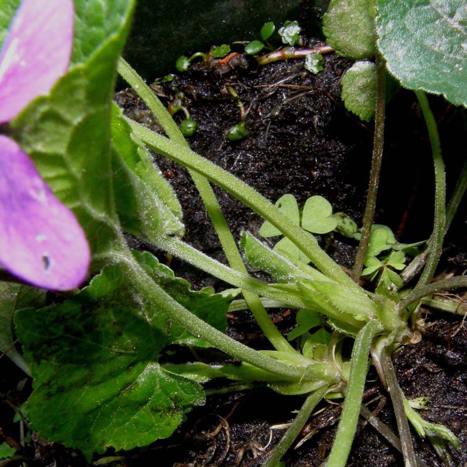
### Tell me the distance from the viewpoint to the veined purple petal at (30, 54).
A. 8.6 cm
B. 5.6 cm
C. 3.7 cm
A. 8.6 cm

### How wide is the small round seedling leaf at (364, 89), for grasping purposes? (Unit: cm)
1.0 cm

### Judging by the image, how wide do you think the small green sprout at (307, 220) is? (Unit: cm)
1.5 cm

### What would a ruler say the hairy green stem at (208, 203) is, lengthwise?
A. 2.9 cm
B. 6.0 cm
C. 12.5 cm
B. 6.0 cm

